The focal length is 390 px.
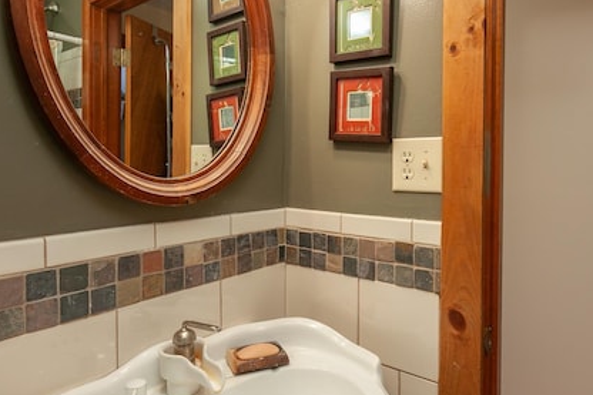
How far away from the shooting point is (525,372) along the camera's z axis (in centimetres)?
166

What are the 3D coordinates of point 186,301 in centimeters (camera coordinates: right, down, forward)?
(-22, 21, 83)

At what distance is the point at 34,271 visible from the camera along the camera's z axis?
2.08ft

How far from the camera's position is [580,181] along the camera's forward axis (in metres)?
1.46

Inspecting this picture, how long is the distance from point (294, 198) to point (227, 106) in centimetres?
29

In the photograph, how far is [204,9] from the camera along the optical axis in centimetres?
88

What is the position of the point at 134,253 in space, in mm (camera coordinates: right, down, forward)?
(-291, 101, 748)

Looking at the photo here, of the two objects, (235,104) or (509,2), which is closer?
(235,104)

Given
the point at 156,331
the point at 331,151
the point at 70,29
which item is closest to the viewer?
the point at 70,29

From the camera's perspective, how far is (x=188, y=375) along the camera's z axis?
713 millimetres

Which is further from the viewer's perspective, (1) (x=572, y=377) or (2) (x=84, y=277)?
(1) (x=572, y=377)

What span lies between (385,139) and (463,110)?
0.18m

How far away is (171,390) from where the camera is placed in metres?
0.73

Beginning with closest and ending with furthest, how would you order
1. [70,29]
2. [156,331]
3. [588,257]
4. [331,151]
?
[70,29], [156,331], [331,151], [588,257]

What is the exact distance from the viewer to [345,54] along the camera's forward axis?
87 centimetres

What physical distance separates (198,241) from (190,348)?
0.21m

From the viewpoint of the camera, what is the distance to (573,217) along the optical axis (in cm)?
149

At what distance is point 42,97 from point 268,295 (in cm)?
64

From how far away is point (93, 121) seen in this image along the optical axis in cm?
69

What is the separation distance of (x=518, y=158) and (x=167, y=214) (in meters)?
1.51

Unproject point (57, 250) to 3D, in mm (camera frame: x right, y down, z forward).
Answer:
(-372, 82, 657)

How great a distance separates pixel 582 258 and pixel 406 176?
1180 millimetres

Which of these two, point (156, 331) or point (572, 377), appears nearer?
point (156, 331)
